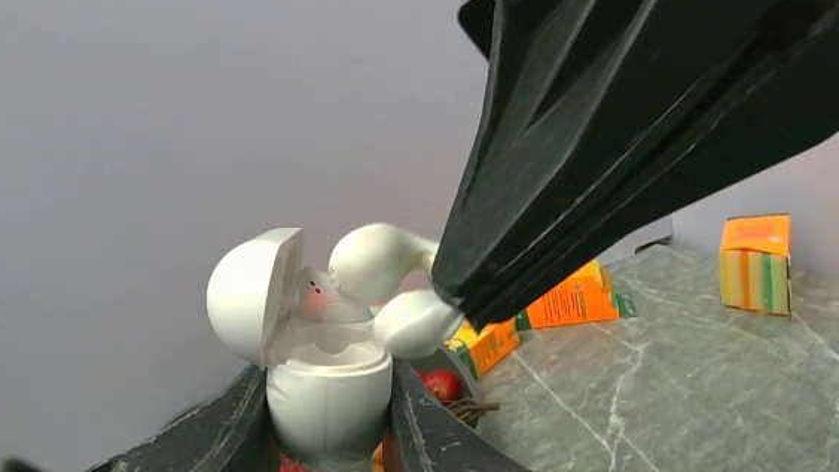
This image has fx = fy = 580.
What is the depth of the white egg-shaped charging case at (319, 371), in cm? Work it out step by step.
Real size ~ 4.7 cm
Endpoints: (245, 243), (369, 457)
Size in pixels = sqrt((369 - 245)**2 + (457 - 243)**2) = 247 px
Depth = focal length * real size / size in pixels = 580 * 4.7 / 247 = 11.0 cm
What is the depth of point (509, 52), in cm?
13.1
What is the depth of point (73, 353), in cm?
66.4
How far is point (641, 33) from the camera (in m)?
0.086
